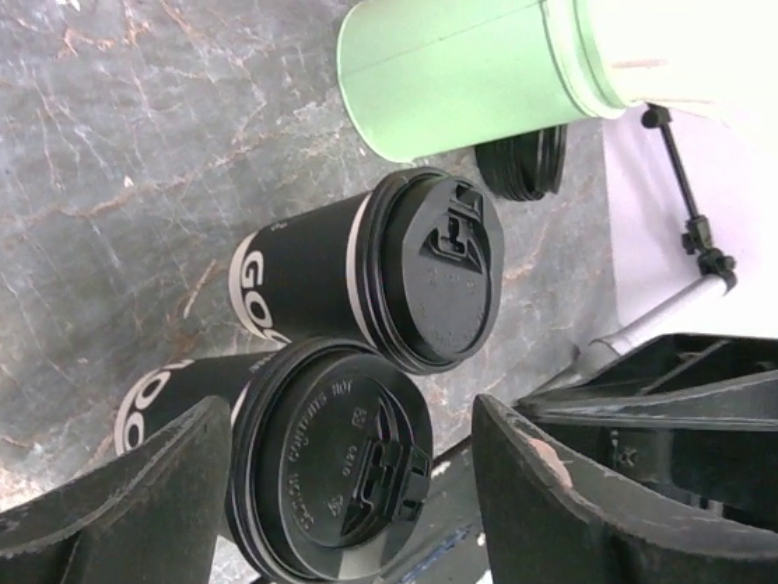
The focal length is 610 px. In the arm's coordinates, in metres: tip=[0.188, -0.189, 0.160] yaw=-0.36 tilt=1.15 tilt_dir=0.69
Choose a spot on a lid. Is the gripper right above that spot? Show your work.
Lid: pixel (444, 235)
Where the gripper would land: (75, 389)
Gap right in the image ~ 0.102 m
Gap up in the image ~ 0.064 m
Image right, in the arm's axes = (cos(yaw), sin(yaw)) = (cos(-0.36), sin(-0.36)) = (0.936, -0.352)
Image up, in the arm's axes = (-sin(yaw), cos(yaw)) = (0.352, 0.936)
Move = gap right * image right + gap up * image up = 0.102 * (0.936, -0.352) + 0.064 * (0.352, 0.936) = (0.118, 0.024) m
Goal = tip + move = (0.188, -0.189) + (0.118, 0.024) = (0.306, -0.165) m
Length of the move = sqrt(0.118**2 + 0.024**2) = 0.120 m
Lined up (within 0.02 m)? 0.120 >= 0.02, so no
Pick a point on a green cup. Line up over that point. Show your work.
Green cup: pixel (468, 70)
Where the gripper would land: (75, 389)
Gap right in the image ~ 0.167 m
Gap up in the image ~ 0.167 m
Image right, in the arm's axes = (cos(yaw), sin(yaw)) = (cos(-0.36), sin(-0.36)) = (0.936, -0.352)
Image up, in the arm's axes = (-sin(yaw), cos(yaw)) = (0.352, 0.936)
Move = gap right * image right + gap up * image up = 0.167 * (0.936, -0.352) + 0.167 * (0.352, 0.936) = (0.215, 0.098) m
Goal = tip + move = (0.188, -0.189) + (0.215, 0.098) = (0.403, -0.091) m
Length of the move = sqrt(0.215**2 + 0.098**2) = 0.236 m
Lined up before moving (within 0.02 m)? 0.236 >= 0.02, so no
